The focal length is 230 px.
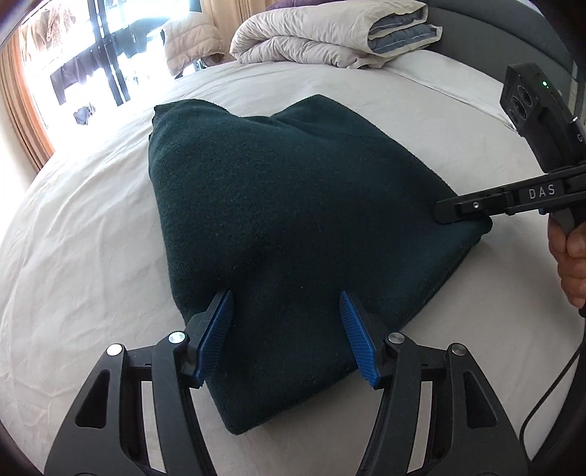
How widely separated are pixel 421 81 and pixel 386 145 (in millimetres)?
821

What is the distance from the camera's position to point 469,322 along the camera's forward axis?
0.120 meters

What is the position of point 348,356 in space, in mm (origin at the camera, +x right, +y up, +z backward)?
(32, -64, -109)

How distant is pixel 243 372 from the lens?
105 millimetres

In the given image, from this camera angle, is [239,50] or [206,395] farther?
[239,50]

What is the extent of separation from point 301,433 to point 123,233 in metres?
0.267

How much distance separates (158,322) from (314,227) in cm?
13.5

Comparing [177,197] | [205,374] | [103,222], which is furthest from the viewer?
[103,222]

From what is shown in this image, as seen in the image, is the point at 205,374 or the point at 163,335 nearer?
the point at 205,374

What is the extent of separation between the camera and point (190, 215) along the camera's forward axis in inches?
5.51

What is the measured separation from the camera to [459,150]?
0.931 feet

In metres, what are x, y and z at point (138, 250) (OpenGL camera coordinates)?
(-0.153, -0.013, -0.198)

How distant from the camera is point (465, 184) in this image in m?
0.227

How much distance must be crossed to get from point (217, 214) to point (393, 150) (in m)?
0.170

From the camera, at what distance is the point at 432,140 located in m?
0.301

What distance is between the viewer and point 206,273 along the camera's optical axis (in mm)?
126

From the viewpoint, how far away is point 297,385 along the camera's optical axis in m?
0.100
